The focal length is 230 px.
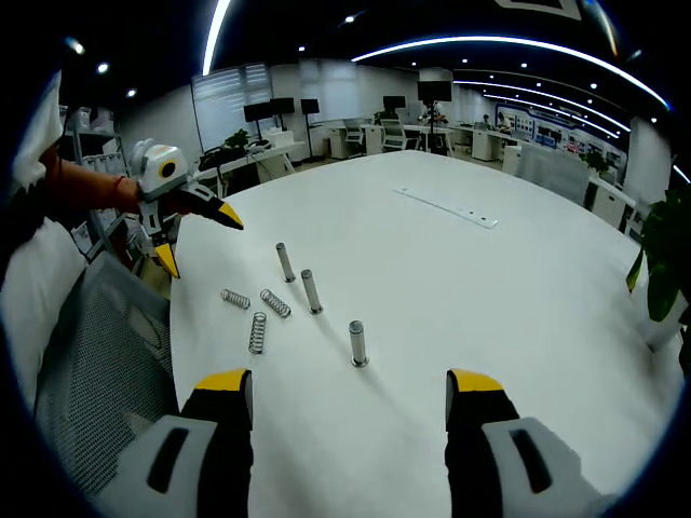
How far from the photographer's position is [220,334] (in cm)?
24.6

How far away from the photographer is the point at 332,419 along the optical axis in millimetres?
164

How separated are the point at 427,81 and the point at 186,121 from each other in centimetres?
430.9

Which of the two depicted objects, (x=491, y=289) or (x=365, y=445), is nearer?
(x=365, y=445)

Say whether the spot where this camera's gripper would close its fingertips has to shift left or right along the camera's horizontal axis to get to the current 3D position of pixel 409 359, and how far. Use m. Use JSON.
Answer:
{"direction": "right", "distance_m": 0.055}

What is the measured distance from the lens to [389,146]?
3.354 m

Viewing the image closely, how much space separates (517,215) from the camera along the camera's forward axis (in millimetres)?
440

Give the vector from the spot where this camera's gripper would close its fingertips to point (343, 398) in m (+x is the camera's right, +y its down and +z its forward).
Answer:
(-0.010, 0.056, 0.054)

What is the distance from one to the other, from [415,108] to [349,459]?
6970 millimetres

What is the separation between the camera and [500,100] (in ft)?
15.854

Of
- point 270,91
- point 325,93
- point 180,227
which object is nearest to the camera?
point 180,227

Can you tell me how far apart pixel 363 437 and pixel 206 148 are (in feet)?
16.009

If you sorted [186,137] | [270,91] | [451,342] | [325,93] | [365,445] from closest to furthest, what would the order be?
[365,445] < [451,342] < [186,137] < [270,91] < [325,93]

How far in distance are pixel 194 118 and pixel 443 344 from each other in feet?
16.349

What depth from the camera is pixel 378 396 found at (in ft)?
0.586

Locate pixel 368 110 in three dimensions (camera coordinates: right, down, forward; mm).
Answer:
(459, -3885, 4662)

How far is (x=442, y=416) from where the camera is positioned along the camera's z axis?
0.154 metres

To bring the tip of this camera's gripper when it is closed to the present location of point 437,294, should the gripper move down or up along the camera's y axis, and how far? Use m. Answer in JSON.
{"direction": "up", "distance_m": 0.028}

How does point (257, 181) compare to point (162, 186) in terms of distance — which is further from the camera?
point (257, 181)

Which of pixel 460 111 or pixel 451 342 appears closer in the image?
pixel 451 342

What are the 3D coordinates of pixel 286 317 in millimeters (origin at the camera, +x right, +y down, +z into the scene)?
(-77, 61, 264)

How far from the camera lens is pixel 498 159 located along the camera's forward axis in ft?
14.307

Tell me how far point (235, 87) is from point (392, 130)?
3.218 meters

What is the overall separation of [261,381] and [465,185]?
71.8cm

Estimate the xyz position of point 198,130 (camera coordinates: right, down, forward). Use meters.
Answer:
(-2.911, -2.629, 3.030)

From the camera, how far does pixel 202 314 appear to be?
27.4 centimetres

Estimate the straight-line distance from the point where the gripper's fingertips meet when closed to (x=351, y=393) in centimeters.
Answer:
7.8
